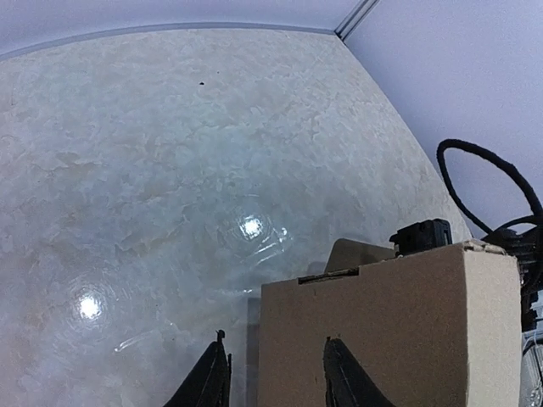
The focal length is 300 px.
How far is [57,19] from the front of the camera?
0.303 metres

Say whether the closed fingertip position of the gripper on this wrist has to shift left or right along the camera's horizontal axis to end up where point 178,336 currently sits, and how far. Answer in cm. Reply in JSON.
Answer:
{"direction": "left", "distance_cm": 9.0}

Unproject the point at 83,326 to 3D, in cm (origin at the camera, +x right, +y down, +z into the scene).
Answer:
(-17.0, 11.0, 21.8)

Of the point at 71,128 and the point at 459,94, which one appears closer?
the point at 71,128

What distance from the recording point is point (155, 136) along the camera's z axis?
13.03 inches

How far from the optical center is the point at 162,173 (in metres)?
0.317

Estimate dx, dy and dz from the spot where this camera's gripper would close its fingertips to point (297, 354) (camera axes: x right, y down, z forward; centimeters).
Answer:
(1.6, 5.1, 9.1)

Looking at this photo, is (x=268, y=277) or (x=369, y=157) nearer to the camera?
(x=268, y=277)

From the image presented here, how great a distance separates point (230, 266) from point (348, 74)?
51.0cm

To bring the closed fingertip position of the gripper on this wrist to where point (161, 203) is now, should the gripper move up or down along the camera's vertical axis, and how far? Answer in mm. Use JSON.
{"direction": "up", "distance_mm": 52}

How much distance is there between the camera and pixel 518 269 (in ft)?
0.403

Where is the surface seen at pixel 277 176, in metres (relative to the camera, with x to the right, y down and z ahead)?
(0.006, -0.036, 0.390)

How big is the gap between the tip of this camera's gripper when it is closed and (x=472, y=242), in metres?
0.090

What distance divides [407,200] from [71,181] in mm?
520

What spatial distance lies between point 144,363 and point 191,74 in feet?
1.227

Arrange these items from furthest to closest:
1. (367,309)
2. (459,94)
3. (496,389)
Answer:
(459,94), (367,309), (496,389)

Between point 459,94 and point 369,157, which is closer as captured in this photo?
point 369,157

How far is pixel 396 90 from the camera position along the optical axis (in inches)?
27.74

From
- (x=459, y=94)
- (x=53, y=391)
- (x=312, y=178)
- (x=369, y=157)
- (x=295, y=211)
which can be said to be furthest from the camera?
(x=459, y=94)

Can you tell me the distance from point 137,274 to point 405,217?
1.401 feet

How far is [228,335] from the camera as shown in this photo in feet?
0.913

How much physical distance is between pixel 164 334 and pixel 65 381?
0.108 metres

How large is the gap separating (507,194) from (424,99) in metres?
0.312

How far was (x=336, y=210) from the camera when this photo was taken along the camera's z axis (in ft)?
1.359

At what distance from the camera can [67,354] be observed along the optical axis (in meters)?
0.199

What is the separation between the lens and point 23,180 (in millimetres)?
235

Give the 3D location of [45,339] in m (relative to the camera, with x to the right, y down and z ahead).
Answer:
(-0.202, 0.121, 0.194)
